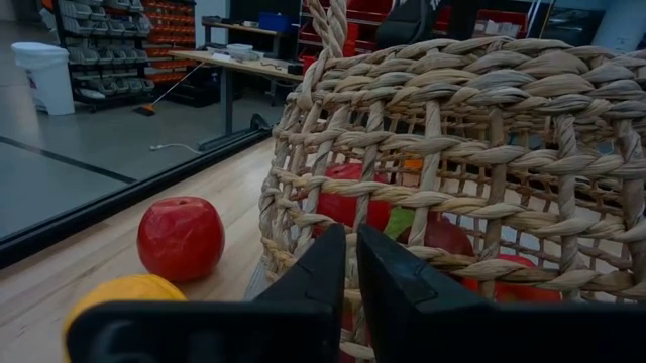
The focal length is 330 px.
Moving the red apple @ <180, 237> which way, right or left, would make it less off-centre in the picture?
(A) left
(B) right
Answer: B
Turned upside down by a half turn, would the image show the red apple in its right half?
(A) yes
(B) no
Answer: A
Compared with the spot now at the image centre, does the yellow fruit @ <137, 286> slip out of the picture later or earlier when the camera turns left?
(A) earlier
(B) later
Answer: B
